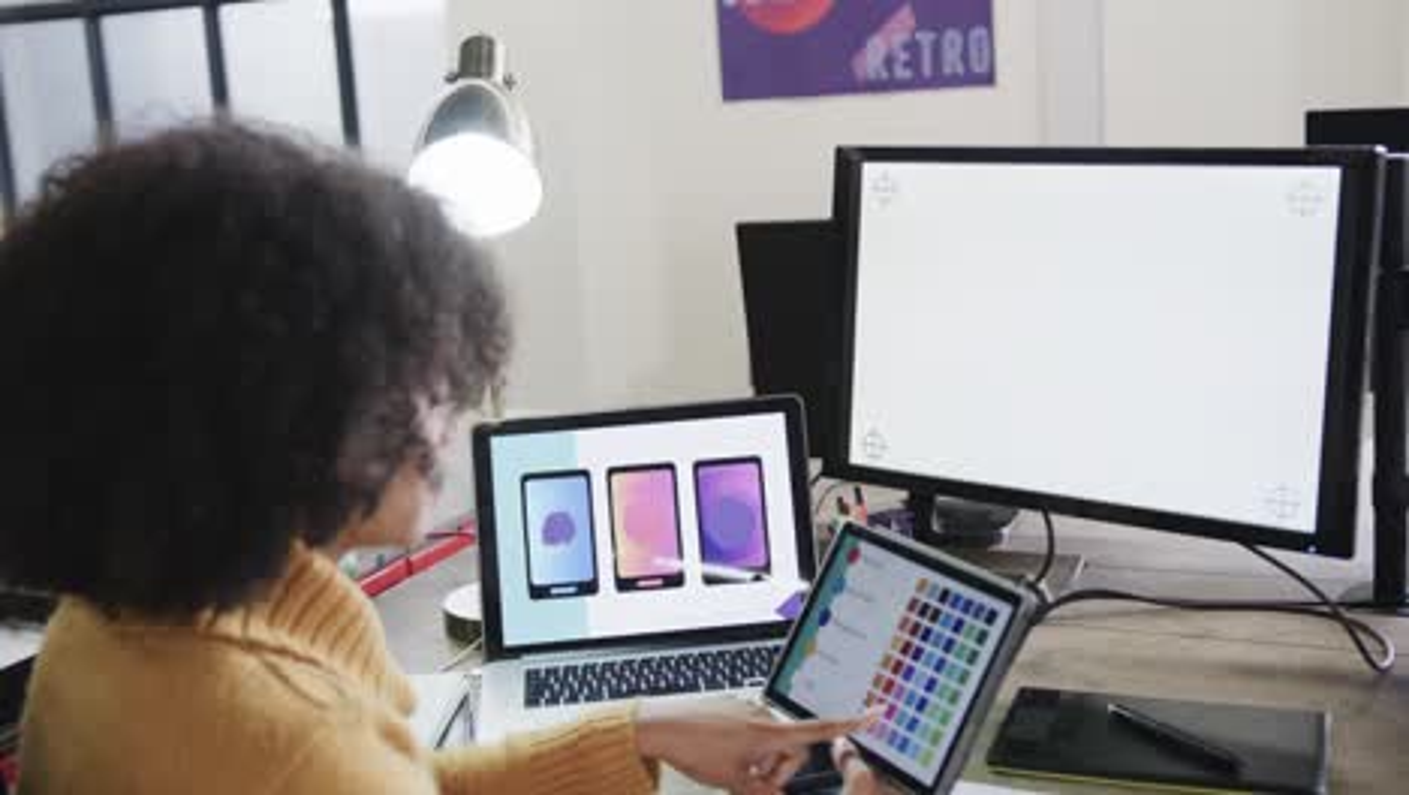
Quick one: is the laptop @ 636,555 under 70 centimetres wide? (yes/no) Yes.
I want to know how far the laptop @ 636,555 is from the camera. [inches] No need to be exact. ~97 inches.
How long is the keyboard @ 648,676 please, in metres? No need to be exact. ~0.25 metres.
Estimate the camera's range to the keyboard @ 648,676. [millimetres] ~2374 millimetres.
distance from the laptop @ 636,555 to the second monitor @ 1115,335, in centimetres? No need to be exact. ~54 centimetres.
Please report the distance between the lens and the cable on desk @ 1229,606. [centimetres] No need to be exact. ~249 centimetres.
